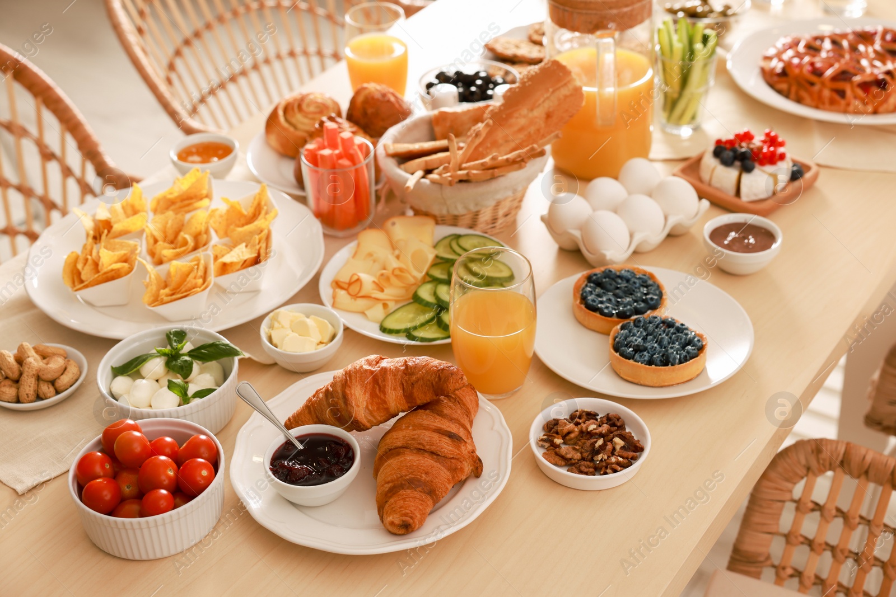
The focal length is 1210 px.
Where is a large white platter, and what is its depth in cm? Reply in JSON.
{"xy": [219, 304], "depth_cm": 117.3}
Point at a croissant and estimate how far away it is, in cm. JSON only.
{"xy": [377, 392], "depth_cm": 101.4}
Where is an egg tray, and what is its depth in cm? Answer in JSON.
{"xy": [634, 241], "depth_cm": 122.6}
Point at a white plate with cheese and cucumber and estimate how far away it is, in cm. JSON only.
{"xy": [428, 292], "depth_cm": 116.7}
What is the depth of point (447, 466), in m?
0.979
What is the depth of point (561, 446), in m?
1.031
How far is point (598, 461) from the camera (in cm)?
101.3
